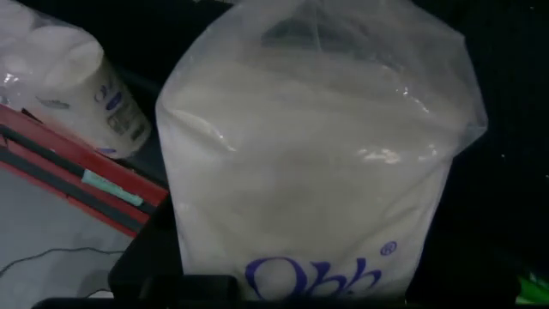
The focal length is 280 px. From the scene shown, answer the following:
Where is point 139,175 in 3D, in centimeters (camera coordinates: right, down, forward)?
(-18.4, 2.8, 38.7)

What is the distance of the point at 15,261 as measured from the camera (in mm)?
1113

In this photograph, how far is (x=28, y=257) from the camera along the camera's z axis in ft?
3.67

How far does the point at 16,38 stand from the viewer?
0.847 feet

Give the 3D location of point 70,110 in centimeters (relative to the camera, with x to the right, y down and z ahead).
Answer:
(-20.5, -4.6, 28.2)

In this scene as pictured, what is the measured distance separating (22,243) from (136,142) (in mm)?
1175

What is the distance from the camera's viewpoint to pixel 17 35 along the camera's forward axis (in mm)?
261

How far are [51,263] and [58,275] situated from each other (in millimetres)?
59

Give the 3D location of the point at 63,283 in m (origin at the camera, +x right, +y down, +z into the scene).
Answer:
(-0.830, 0.507, 1.103)

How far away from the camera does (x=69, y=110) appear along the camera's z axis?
28.2 centimetres

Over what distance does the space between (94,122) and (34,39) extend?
9.1cm

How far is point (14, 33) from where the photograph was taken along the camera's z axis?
26.1 centimetres

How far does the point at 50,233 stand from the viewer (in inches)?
45.27

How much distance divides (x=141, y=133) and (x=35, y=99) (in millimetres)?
132

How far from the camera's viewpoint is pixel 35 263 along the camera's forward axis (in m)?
1.12

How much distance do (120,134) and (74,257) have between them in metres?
1.09

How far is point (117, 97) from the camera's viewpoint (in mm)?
314

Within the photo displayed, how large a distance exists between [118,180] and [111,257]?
951 millimetres
